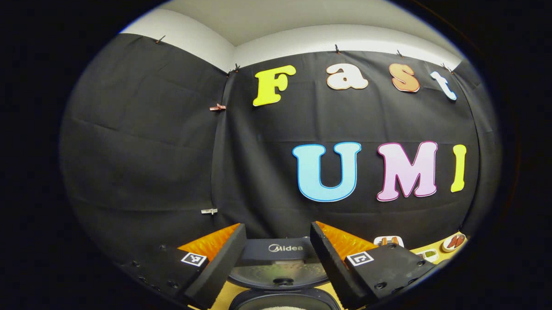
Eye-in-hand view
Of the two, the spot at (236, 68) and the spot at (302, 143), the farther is the spot at (236, 68).
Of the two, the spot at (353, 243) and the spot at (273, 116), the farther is the spot at (273, 116).
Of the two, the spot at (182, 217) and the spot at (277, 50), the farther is the spot at (277, 50).
